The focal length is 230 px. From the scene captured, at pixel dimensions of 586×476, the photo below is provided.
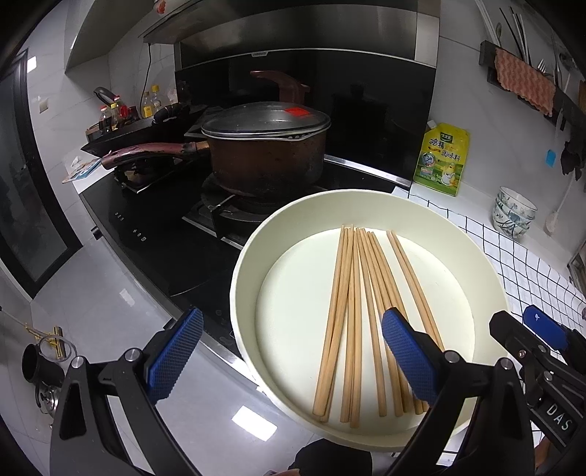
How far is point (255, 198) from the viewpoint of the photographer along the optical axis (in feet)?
0.983

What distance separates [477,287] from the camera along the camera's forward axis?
20.6cm

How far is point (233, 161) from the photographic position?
0.268m

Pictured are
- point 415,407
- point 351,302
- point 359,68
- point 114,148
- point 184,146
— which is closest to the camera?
point 415,407

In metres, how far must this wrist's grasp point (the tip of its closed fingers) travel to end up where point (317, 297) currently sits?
0.106

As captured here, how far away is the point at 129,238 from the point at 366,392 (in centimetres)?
42.6

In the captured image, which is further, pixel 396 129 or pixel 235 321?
pixel 396 129

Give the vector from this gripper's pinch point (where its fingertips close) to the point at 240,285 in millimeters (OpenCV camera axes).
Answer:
(-44, -1, 52)

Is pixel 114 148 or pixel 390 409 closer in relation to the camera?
pixel 390 409

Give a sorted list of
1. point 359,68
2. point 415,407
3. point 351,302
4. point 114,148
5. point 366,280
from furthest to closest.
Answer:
point 359,68, point 114,148, point 366,280, point 351,302, point 415,407

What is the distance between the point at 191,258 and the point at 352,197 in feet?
0.780

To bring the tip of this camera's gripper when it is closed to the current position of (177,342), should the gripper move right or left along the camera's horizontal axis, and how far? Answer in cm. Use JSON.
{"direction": "left", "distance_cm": 4.7}

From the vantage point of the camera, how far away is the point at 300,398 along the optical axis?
0.156 metres

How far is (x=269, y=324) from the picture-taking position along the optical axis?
20.7 centimetres

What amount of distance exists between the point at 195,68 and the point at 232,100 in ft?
0.737

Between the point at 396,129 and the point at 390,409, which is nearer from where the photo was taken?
the point at 390,409

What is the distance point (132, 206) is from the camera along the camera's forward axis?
0.407 meters

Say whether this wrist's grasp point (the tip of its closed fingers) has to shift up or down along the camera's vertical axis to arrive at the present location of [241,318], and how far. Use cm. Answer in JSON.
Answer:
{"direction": "down", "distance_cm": 2.1}

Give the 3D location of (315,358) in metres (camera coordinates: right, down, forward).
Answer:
(0.020, 0.101, 0.184)

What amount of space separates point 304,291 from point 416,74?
1.551 ft

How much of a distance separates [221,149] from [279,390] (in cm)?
27.7

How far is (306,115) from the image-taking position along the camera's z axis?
0.263 meters

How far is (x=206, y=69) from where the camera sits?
1.754ft

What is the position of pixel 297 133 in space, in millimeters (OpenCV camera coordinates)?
(5, -132, 242)

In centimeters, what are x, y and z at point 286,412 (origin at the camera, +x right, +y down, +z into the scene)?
(-0.4, 9.6, 10.3)

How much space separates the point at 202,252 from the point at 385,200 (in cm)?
26.7

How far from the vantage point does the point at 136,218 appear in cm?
37.4
